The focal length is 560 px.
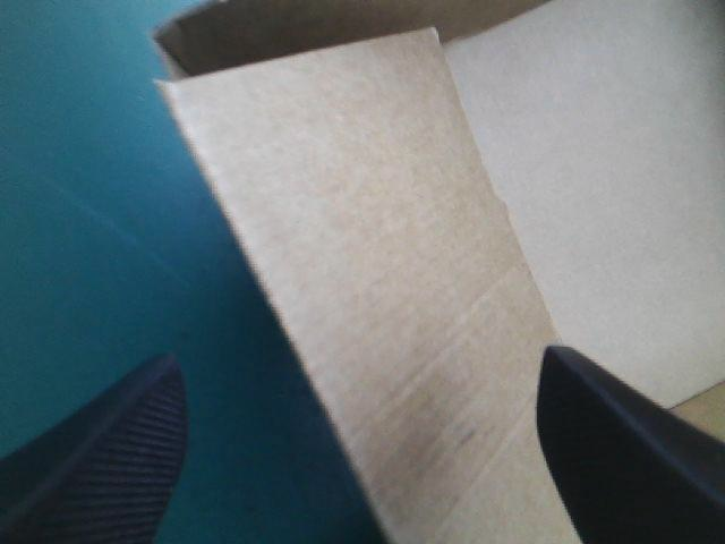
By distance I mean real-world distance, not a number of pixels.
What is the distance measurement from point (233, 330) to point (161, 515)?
0.12 metres

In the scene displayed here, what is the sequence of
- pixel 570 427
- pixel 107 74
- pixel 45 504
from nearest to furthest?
pixel 45 504 → pixel 570 427 → pixel 107 74

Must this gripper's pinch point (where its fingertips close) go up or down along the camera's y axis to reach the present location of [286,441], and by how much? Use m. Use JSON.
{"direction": "down", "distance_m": 0.049}

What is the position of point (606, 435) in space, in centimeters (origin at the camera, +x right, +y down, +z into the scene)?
(4.0, 3.1, 9.2)

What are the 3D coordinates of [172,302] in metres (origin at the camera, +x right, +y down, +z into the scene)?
(-0.073, 0.023, 0.220)

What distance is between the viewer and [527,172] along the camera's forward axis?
0.23 m

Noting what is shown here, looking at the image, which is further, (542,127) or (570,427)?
(542,127)

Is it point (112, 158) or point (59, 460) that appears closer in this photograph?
point (59, 460)

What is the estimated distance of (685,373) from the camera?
247 millimetres

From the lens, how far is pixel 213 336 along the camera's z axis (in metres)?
0.22

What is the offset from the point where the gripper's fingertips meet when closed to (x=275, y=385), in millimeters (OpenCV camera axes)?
(-35, 26, 107)

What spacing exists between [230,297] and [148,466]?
124mm

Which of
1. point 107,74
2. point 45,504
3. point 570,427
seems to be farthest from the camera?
point 107,74

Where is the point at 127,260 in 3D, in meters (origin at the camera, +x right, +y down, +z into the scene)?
(-0.089, 0.006, 0.217)

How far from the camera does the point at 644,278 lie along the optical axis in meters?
0.24

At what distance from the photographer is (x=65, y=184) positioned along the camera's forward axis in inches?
8.32

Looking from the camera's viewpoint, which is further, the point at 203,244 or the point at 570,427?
the point at 203,244

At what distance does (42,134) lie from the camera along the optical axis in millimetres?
209

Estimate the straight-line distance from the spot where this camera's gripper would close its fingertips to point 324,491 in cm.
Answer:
13.4

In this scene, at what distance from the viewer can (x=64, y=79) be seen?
20.8cm

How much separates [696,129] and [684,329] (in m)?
0.09

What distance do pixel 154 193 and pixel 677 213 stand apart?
0.702ft

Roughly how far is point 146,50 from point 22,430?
153 mm

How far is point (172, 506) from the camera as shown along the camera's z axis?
0.23 metres

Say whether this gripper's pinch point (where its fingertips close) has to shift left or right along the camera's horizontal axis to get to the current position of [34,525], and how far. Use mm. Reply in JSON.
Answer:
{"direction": "left", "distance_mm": 40}

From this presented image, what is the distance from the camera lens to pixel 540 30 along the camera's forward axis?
22.6 cm

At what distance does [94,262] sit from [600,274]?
0.20 meters
